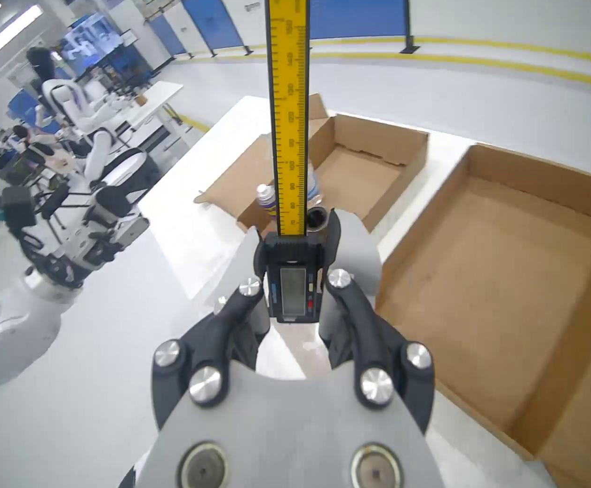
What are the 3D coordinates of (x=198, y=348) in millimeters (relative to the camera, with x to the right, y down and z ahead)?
(-30, 32, 70)

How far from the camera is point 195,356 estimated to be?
0.068 meters

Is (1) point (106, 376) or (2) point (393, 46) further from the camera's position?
(2) point (393, 46)

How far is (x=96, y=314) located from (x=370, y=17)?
12.226 ft

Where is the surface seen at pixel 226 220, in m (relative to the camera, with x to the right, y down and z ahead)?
(-0.173, -0.059, 0.566)

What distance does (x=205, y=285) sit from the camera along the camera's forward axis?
0.370 metres

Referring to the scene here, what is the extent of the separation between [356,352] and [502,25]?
2536mm

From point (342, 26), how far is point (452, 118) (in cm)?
182.8

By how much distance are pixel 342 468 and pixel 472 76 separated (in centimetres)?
235.5

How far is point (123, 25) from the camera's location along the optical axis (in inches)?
166.62

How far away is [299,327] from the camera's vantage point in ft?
1.220

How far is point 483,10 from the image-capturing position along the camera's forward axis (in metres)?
1.368

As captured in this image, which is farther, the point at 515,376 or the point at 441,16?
the point at 441,16

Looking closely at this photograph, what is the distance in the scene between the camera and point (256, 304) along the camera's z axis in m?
0.085

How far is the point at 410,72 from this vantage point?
1818 mm

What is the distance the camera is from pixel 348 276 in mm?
87

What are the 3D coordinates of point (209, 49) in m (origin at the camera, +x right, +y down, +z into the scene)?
(-1.833, -4.118, 4.411)

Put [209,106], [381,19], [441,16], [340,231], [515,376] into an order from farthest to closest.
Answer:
1. [209,106]
2. [381,19]
3. [441,16]
4. [515,376]
5. [340,231]

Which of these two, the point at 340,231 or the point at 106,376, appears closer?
the point at 340,231

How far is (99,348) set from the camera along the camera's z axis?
1650 millimetres

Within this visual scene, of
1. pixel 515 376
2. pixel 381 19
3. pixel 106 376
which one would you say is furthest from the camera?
pixel 381 19

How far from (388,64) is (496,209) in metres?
2.397

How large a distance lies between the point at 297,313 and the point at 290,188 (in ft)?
0.232
